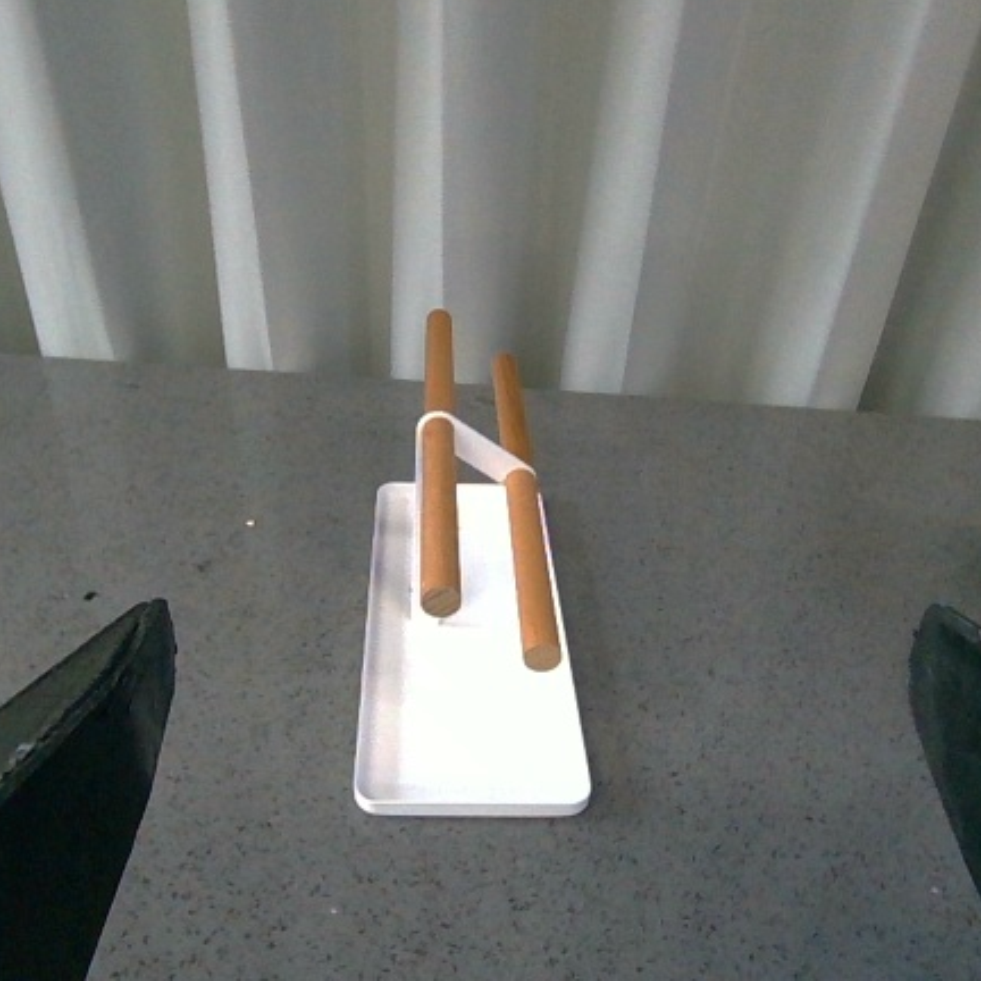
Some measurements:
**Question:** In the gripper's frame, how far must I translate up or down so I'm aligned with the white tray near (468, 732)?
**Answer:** Down 267 mm.

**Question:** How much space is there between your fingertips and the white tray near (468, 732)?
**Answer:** Approx. 354 mm.

